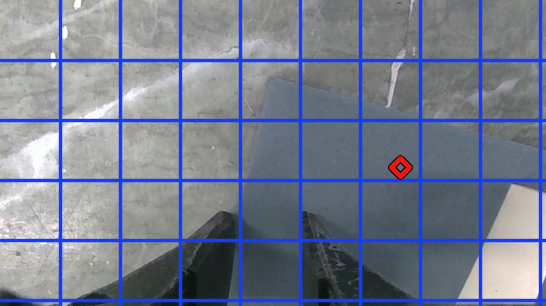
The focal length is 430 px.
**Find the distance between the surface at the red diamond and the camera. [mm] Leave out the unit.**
153

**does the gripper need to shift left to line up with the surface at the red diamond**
Nope

